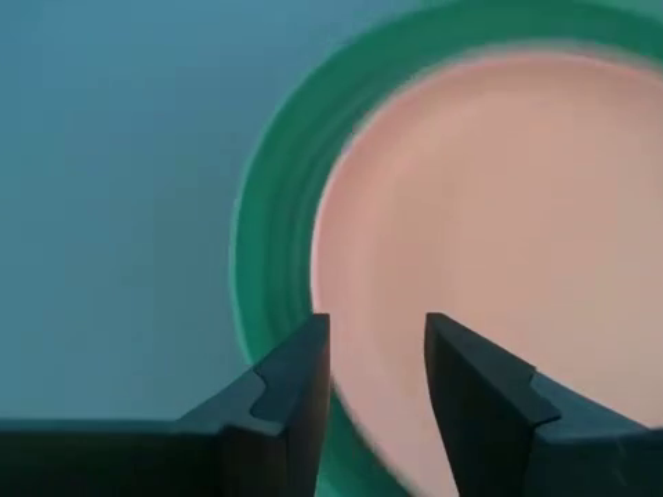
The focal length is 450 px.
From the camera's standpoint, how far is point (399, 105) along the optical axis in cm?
18.8

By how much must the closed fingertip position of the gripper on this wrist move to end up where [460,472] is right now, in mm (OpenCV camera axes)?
(13, 22, -27)

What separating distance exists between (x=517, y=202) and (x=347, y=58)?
0.323 feet

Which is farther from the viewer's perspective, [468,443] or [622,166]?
[622,166]

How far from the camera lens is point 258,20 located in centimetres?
27.3

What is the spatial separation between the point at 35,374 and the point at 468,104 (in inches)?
9.48

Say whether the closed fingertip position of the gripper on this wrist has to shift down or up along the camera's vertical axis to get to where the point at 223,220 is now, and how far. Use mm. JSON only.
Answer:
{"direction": "up", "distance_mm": 35}

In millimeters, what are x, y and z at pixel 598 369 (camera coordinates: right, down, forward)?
(110, 50, 181)

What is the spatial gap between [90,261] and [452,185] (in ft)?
0.61

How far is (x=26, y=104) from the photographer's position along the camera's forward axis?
0.27 m

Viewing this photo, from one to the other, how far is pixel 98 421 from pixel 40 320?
0.23m

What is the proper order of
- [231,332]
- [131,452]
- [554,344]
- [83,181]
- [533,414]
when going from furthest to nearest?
1. [83,181]
2. [231,332]
3. [554,344]
4. [533,414]
5. [131,452]

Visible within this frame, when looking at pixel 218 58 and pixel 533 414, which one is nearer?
pixel 533 414

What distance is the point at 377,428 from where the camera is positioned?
15.9cm

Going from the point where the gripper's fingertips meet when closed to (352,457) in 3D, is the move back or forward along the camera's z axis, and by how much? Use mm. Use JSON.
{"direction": "forward", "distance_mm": 45}

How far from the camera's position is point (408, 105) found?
189 millimetres

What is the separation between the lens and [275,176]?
188mm

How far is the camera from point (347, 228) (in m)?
0.18

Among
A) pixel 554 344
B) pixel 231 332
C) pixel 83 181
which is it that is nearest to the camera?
pixel 554 344

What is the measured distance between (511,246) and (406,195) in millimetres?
52

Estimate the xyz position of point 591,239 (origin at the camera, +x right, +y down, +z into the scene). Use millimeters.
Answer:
(114, -4, 195)

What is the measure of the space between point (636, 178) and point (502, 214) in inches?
2.46

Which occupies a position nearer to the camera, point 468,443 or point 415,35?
point 468,443

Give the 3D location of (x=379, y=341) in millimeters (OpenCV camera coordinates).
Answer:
(19, 37, 176)

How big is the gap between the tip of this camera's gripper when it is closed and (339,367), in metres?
0.06

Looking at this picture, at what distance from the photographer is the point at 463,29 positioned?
0.639 ft

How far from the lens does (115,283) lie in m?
0.23
